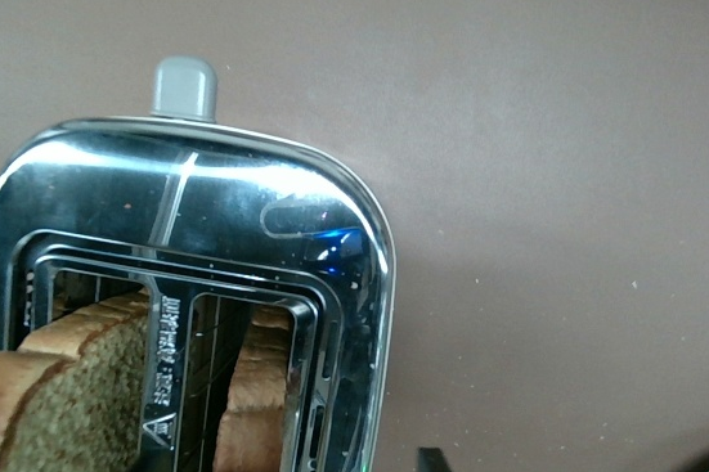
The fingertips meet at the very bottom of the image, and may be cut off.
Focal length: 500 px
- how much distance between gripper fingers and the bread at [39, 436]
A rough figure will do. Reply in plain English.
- Distance from the claw tips to the bread at [39, 436] is estimated at 0.08 metres.
